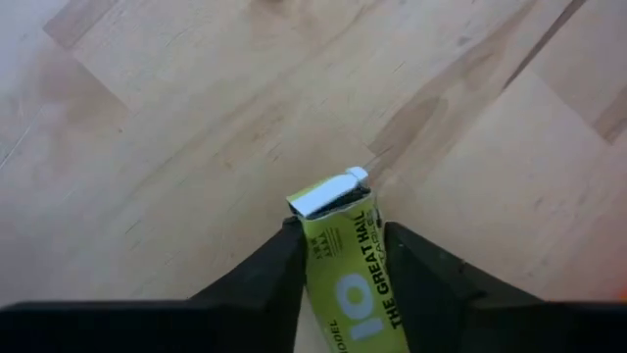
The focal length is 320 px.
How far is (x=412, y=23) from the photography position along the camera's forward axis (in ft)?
0.36

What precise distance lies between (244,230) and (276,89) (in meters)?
0.05

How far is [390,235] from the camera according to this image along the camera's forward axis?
96mm

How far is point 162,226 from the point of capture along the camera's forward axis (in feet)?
0.34

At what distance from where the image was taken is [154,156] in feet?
0.34

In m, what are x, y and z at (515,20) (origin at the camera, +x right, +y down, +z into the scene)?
(0.072, -0.057, 0.113)

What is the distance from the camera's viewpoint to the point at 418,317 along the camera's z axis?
3.05 inches

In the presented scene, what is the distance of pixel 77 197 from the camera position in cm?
10.3

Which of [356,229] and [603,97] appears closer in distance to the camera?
[356,229]

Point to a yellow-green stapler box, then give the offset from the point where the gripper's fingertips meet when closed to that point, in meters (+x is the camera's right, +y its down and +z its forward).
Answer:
[345, 265], offset (-0.002, 0.006, -0.017)

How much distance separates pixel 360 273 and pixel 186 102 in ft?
0.26

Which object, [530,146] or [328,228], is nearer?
[328,228]

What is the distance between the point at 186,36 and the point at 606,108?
0.15 m

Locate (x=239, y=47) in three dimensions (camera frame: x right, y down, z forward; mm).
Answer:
(-26, -45, 107)

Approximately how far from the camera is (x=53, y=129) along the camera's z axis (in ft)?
0.34

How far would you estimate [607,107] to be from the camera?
0.11m

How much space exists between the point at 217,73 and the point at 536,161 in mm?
115
